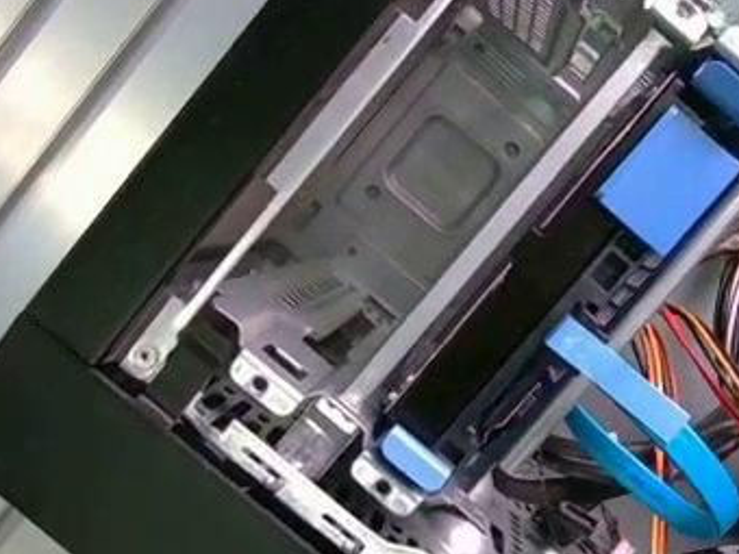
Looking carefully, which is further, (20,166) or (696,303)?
(20,166)

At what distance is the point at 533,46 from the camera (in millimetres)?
309

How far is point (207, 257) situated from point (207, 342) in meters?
0.018

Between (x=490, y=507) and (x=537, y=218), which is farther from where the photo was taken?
(x=490, y=507)

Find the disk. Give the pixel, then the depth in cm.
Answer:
(531,326), 19.0 cm

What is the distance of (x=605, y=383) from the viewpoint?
177 millimetres

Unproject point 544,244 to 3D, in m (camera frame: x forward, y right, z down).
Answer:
(0.188, 0.039, -0.007)

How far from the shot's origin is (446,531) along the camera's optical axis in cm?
21.1

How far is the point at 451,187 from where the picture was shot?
339mm

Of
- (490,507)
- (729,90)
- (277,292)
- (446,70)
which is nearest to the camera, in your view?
(729,90)

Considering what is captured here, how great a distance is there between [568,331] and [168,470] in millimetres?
88

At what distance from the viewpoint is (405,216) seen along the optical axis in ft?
1.124

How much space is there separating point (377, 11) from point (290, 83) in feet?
0.073

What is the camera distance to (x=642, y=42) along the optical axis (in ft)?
0.594

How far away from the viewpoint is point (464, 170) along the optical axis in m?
0.338

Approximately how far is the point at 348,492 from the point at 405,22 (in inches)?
4.31

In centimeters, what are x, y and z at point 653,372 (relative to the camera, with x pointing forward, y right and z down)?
(27.0, 9.2, 3.1)

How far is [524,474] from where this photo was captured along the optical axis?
0.944ft
